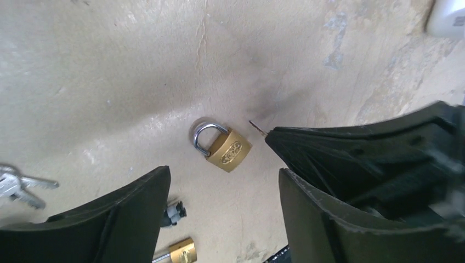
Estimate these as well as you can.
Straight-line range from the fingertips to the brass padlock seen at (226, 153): 7.0 centimetres.
